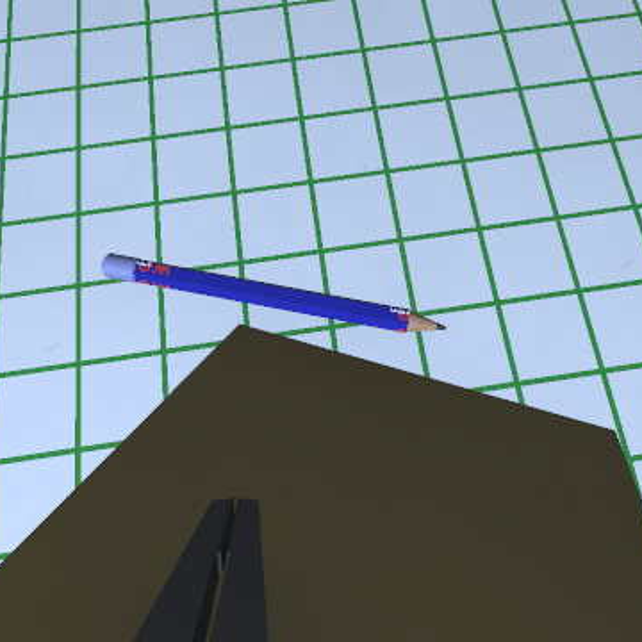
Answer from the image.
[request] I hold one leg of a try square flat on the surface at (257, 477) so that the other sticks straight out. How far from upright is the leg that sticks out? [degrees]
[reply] 48°
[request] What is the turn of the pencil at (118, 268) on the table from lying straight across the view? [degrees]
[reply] 12°
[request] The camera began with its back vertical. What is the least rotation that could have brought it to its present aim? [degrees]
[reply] 71°
